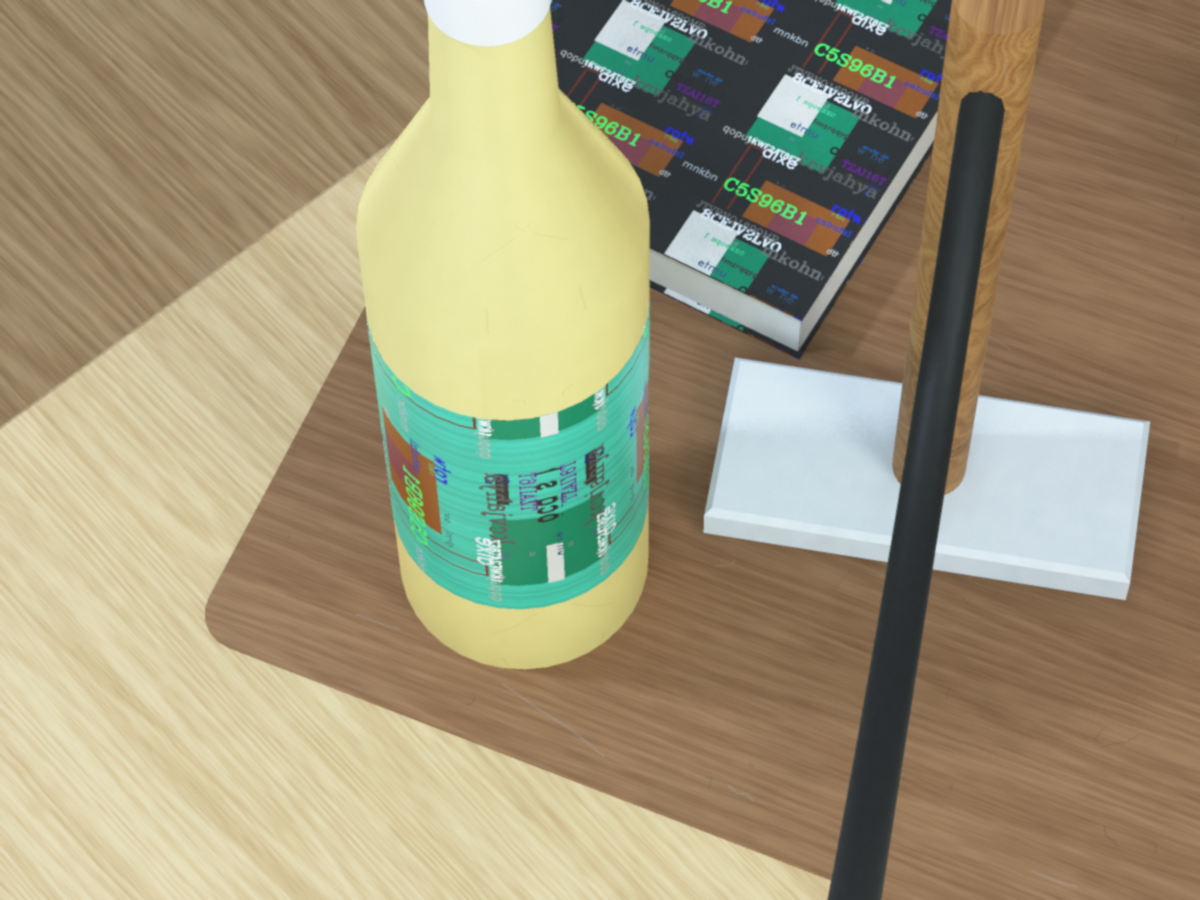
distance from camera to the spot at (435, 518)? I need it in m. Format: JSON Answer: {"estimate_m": 0.963}
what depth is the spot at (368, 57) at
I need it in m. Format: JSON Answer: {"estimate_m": 2.034}
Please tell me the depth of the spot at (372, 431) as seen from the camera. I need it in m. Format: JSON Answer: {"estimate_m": 1.073}
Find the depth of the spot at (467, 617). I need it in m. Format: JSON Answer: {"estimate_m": 1.009}
